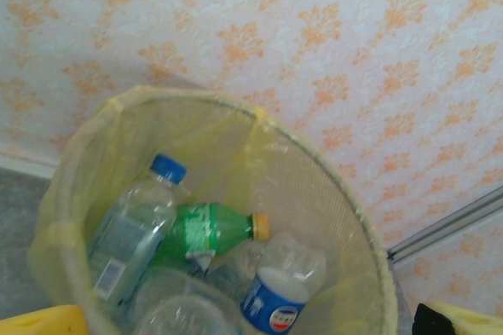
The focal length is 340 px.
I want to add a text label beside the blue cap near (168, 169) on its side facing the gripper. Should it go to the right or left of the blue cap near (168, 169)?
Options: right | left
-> right
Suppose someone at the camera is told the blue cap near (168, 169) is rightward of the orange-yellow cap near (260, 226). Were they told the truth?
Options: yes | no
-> no
